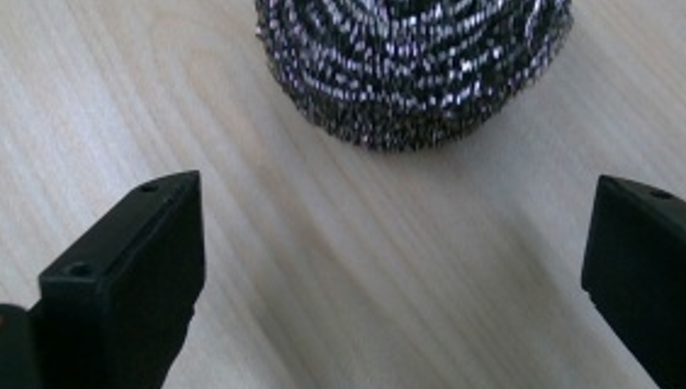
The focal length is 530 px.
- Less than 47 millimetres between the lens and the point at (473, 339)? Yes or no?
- No
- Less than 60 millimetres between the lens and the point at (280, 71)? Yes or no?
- No
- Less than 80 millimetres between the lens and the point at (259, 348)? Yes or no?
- No
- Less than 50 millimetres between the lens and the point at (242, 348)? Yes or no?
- No
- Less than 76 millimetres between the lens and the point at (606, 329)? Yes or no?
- No
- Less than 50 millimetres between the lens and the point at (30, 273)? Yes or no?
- No
